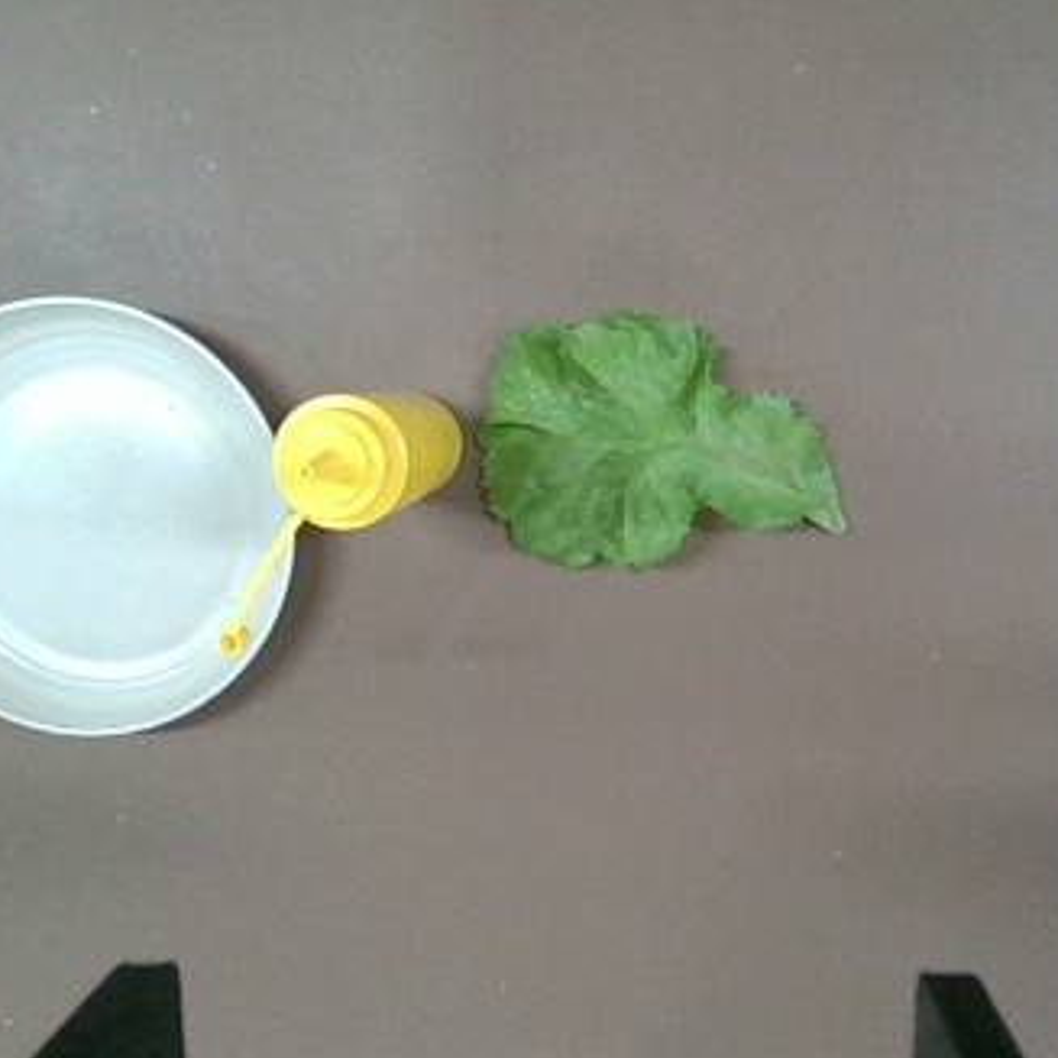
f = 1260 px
Panning a tight window horizontally from the yellow squeeze bottle at column 357, row 457 toward the green lettuce leaf: is that a pan to the left or right?
Answer: right
Suppose someone pokes the off-white plate at column 69, row 506 so it slides left in the picture; does it go toward the centre or away from the centre of the frame?
Answer: away from the centre
Sliding the yellow squeeze bottle at column 357, row 457 away from the green lettuce leaf? Push it right or left, as the camera sees it?
Answer: left
